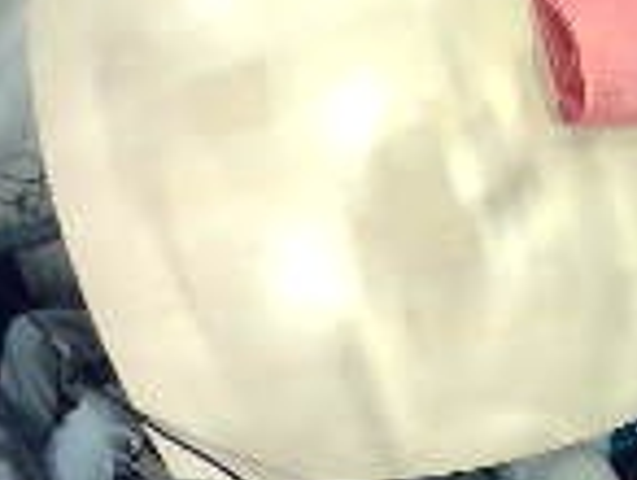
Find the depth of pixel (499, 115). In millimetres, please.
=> 189 millimeters
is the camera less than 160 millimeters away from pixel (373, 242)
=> Nope
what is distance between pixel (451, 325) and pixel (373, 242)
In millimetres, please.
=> 83 millimeters
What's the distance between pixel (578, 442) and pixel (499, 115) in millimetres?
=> 298 millimeters
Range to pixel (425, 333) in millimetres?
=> 224 millimeters
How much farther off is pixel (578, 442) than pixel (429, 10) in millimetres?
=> 33 millimeters
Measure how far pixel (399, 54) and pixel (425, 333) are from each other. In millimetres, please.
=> 194 millimeters
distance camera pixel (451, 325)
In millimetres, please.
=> 220 millimeters
